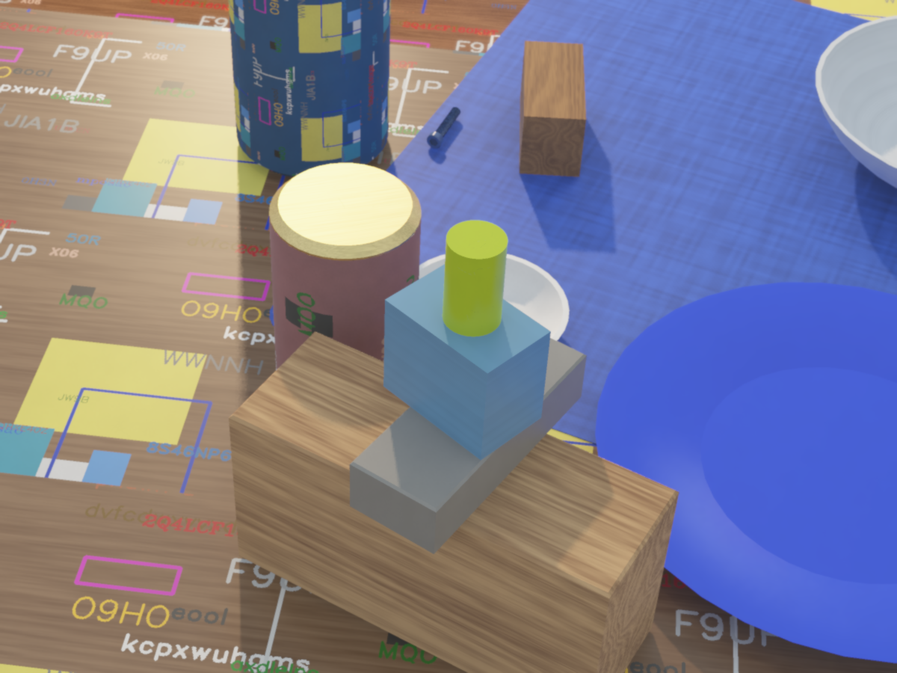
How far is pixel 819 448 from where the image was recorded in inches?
29.80

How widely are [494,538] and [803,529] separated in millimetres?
188

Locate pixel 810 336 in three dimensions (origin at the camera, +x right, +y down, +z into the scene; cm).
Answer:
(18.3, 0.0, 80.7)

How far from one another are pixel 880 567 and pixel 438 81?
0.429 metres

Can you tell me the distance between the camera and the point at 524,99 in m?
0.901

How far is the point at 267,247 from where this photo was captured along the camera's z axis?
2.816 feet

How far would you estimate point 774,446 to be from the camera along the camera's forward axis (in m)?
0.757

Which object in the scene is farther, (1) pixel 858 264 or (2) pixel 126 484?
(1) pixel 858 264

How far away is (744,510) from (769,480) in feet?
0.077

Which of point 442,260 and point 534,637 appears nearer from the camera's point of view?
point 534,637

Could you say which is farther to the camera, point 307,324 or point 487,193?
point 487,193

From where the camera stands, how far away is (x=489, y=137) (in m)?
0.941

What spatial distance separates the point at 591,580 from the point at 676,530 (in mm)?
128

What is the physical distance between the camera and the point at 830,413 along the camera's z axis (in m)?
0.775

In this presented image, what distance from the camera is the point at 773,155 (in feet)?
3.082

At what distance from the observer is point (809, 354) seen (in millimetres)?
802

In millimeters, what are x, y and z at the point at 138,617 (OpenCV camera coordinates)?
(-131, 119, 674)
